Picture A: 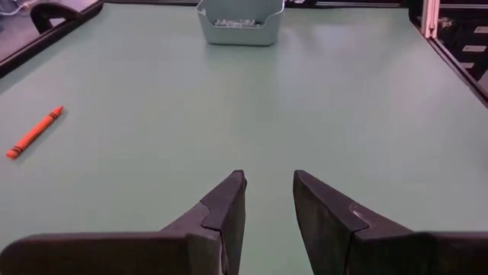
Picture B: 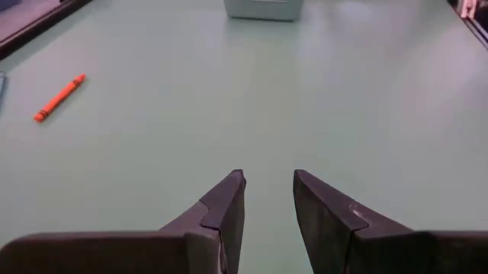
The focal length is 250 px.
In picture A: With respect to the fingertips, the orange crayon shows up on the left side of the frame.
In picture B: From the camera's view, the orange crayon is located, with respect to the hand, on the left.
